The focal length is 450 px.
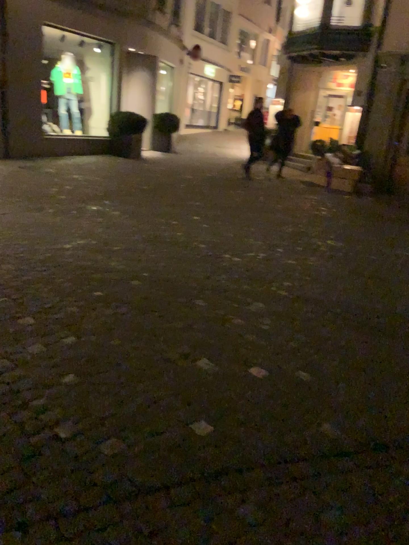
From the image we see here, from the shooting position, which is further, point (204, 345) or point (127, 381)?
point (204, 345)

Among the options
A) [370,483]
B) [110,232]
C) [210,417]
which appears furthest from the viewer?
[110,232]

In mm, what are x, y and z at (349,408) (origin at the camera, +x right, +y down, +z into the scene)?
(768, 751, 2393)

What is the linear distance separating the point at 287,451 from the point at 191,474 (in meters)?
0.48

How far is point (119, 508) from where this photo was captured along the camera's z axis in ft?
5.35

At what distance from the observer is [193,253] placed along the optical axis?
457 centimetres

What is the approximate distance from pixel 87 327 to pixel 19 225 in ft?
7.85

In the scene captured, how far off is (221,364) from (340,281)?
209 centimetres

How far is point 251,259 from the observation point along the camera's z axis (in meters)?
4.57

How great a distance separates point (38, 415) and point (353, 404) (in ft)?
5.25

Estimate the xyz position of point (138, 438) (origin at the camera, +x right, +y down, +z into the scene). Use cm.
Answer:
(-28, 75, 198)

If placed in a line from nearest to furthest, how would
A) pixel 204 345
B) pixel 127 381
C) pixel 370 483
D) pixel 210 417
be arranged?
pixel 370 483 → pixel 210 417 → pixel 127 381 → pixel 204 345

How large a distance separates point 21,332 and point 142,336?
28.3 inches

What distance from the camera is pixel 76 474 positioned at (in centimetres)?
175

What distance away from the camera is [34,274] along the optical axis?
3.56 meters

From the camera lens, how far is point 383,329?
3385mm

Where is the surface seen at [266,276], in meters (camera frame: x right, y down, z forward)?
(0.57, 0.09, 4.15)

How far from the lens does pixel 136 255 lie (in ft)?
14.1

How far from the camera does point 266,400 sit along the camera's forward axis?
7.78 feet

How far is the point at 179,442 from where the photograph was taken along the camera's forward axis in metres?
1.98

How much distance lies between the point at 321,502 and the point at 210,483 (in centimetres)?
43

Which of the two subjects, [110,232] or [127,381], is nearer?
[127,381]
